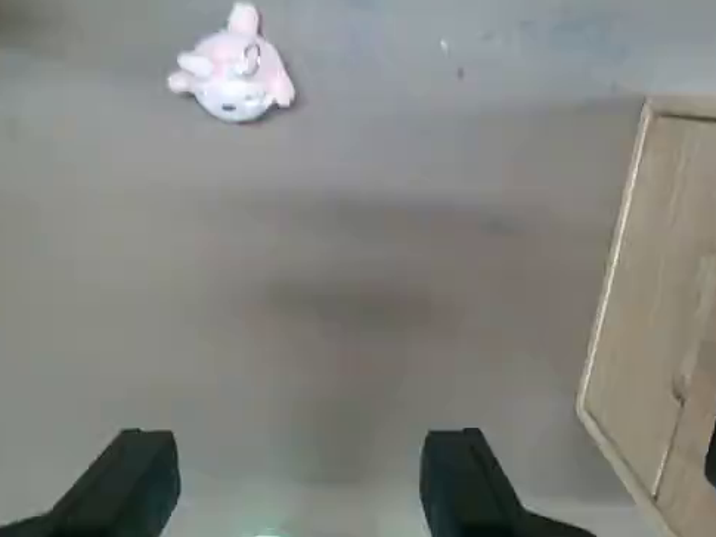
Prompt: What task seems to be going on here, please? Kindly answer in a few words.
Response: Possibly picking up a small toy

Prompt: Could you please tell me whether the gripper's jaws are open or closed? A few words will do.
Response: Open, holding nothing

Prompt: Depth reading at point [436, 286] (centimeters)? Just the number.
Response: 59

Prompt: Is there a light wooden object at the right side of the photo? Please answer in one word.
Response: Yes

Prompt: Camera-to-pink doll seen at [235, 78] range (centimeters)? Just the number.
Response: 45

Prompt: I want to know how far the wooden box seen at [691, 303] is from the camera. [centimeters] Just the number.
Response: 45

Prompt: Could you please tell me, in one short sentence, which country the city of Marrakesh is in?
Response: Marrakesh is in Morocco.

